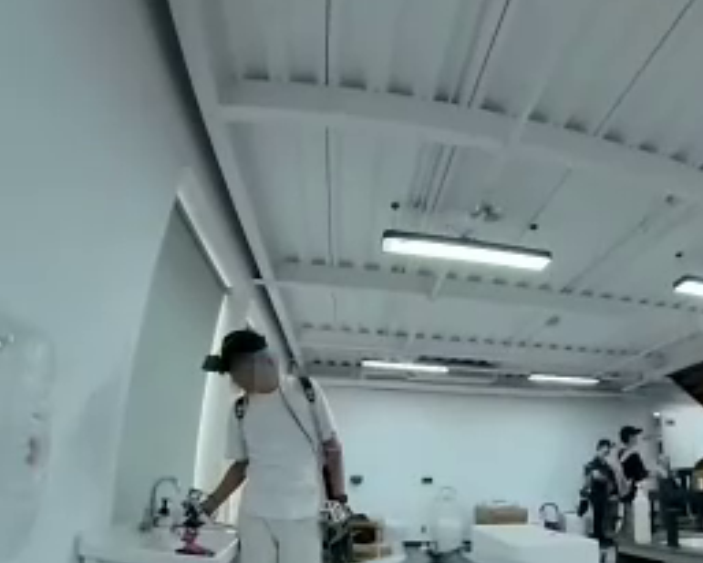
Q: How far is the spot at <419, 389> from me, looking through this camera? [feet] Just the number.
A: 17.6
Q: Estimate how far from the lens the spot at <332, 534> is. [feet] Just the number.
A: 5.4
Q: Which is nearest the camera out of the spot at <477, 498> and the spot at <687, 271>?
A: spot at <687, 271>
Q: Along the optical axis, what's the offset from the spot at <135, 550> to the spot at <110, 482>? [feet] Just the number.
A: 0.9
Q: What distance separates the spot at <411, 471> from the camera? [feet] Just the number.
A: 16.2
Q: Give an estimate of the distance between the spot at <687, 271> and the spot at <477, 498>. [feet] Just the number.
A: 12.2
